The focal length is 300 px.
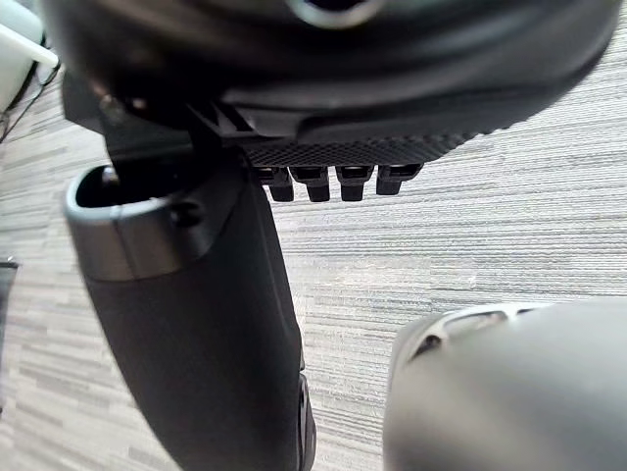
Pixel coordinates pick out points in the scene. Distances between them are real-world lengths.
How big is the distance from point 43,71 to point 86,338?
3.353ft

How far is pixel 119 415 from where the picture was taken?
2.458 feet

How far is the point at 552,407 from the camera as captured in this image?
3.86 inches

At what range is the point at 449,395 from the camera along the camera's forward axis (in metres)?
0.115

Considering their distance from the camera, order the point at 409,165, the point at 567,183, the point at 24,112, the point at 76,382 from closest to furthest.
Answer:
the point at 409,165 → the point at 567,183 → the point at 76,382 → the point at 24,112

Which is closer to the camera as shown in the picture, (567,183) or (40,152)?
(567,183)

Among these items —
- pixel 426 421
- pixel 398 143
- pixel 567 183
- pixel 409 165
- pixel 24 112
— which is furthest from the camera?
pixel 24 112

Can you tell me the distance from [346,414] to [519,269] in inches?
15.93

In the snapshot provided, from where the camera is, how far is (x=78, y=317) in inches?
33.25

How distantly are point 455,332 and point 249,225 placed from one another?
0.419 feet

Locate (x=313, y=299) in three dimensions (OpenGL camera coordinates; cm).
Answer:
(-1.5, -12.5, -61.1)

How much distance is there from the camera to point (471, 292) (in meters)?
0.512

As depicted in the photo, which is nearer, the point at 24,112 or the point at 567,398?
the point at 567,398

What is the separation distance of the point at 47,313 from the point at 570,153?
137.4 centimetres

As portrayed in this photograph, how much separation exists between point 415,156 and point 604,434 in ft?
0.320

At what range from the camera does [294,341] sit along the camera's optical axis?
82 mm

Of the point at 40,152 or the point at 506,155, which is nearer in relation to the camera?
the point at 506,155

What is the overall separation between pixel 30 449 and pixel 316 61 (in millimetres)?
1367

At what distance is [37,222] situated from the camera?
966 mm

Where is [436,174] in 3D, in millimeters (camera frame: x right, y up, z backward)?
(221, 124, -562)

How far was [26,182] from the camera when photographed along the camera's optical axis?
1.016 metres

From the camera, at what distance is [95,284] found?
0.049 m

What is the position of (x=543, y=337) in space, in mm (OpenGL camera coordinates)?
(103, -45, -135)
